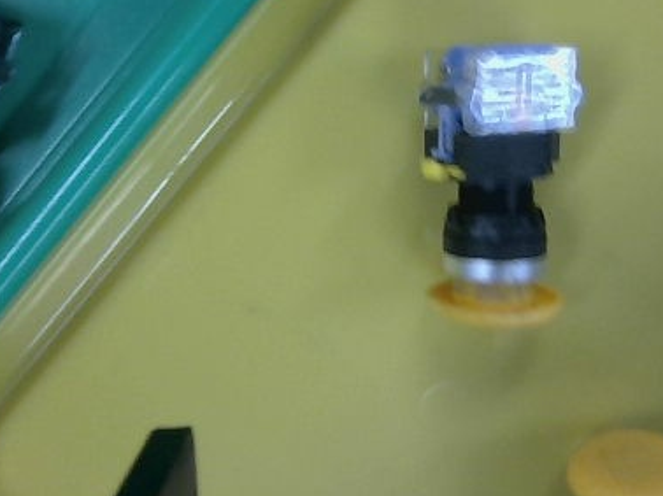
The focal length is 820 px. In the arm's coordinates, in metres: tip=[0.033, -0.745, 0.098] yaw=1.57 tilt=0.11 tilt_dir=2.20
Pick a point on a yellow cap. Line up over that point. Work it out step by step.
Yellow cap: pixel (632, 475)
Going straight down, the gripper lands at: (386, 325)
Error right in the picture ~ 0.066 m
Error up in the picture ~ -0.038 m
Picture right, in the arm's axes = (cos(yaw), sin(yaw)) = (cos(1.57), sin(1.57)) = (0.001, 1.000)
Picture up, in the arm's axes = (-sin(yaw), cos(yaw)) = (-1.000, 0.001)
Move = error right * picture right + error up * picture up = 0.066 * (0.001, 1.000) + (-0.038) * (-1.000, 0.001) = (0.038, 0.066) m
Target = tip + move = (0.033, -0.745) + (0.038, 0.066) = (0.071, -0.679) m
Distance to move = sqrt(0.038**2 + 0.066**2) = 0.076 m
Lined up to begin with (within 0.02 m)? 0.076 >= 0.02, so no
